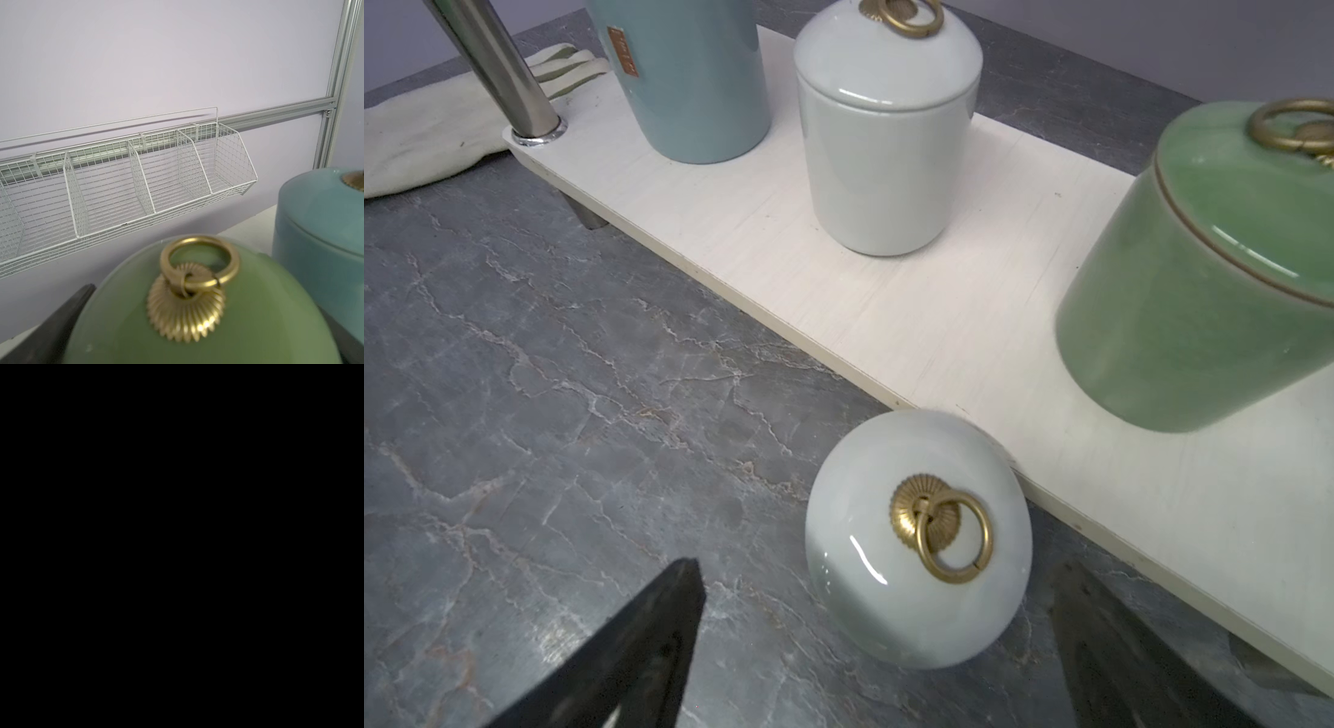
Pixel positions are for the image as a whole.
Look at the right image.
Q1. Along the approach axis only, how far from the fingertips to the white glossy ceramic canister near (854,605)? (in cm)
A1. 1.5

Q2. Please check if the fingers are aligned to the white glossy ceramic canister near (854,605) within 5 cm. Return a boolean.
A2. true

